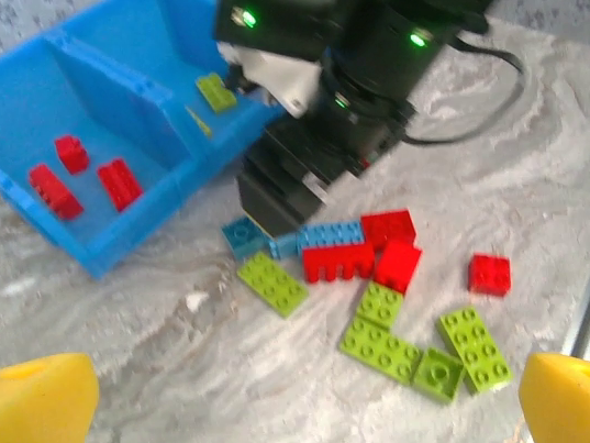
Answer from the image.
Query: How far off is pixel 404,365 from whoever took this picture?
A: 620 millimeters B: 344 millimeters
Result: B
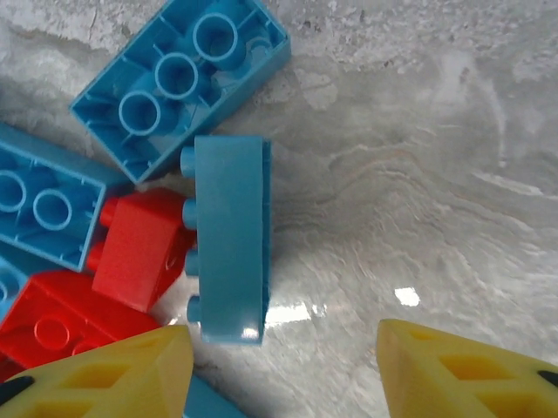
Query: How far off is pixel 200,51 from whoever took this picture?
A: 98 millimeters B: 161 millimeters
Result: A
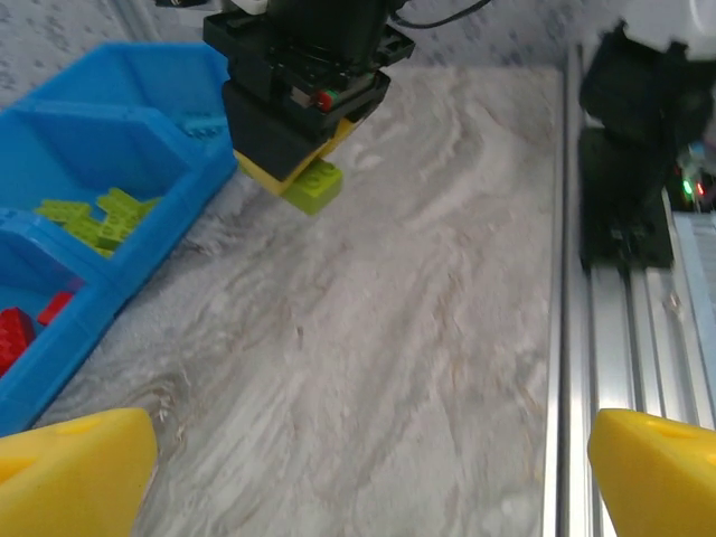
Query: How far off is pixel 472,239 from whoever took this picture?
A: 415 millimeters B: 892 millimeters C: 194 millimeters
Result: A
